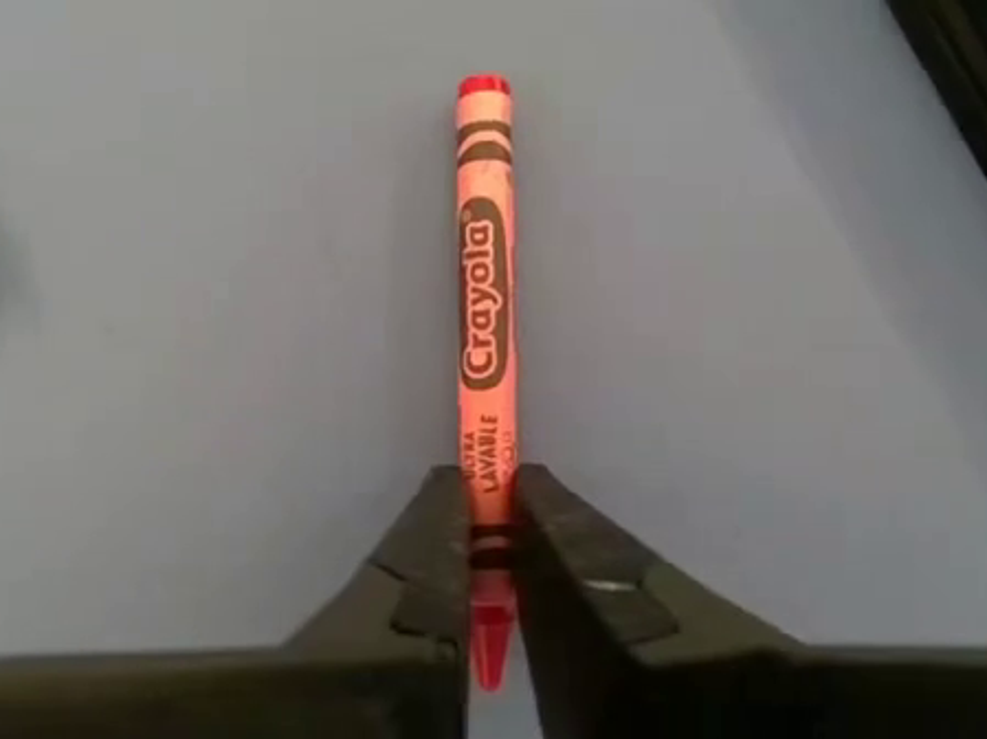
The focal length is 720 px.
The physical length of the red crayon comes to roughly 9 cm.
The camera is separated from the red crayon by 11 cm.
